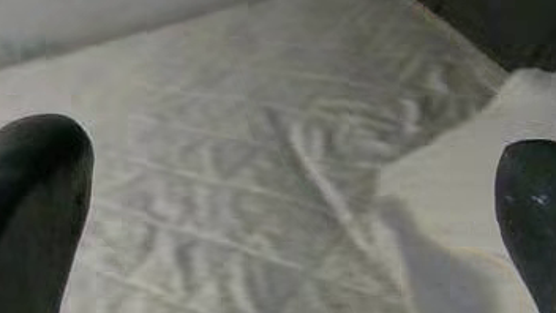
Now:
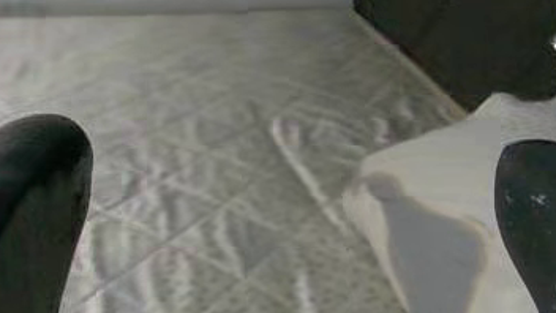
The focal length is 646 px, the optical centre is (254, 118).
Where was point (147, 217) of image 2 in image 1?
[163, 278]
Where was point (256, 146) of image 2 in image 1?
[275, 164]
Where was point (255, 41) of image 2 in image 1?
[273, 33]
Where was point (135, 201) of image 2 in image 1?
[151, 261]
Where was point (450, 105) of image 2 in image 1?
[489, 65]
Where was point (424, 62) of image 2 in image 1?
[456, 19]
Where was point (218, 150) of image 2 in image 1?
[235, 178]
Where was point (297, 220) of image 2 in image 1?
[320, 252]
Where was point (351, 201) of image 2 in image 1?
[372, 224]
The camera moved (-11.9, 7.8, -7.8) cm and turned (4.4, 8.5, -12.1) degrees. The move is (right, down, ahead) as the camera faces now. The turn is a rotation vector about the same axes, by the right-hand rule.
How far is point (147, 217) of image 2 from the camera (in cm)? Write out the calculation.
Match in image 1: (163, 278)
Lens distortion: small
Corrected for the turn = (163, 278) rotated by (-4.4, -8.5, 12.1) degrees = (21, 304)
Parallax in x = 21 − 147 = -126 px
Pixels from centre = 21 − 254 = -233 px
Depth = (focal length × move right − pixels from centre × move ahead) ÷ parallax = (646 × (-11.9) − (-233) × (-7.8)) ÷ (-126) = (-7687.4 − 1817.4) ÷ (-126) = -9504.8 ÷ (-126) = 75.4 cm
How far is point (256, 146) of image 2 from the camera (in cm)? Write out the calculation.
Match in image 1: (275, 164)
Lens distortion: small
Corrected for the turn = (275, 164) rotated by (-4.4, -8.5, 12.1) degrees = (164, 208)
Parallax in x = 164 − 256 = -92 px
Pixels from centre = 164 − 254 = -90 px
Depth = (focal length × move right − pixels from centre × move ahead) ÷ parallax = (646 × (-11.9) − (-90) × (-7.8)) ÷ (-92) = (-7687.4 − 702) ÷ (-92) = -8389.4 ÷ (-92) = 91.2 cm
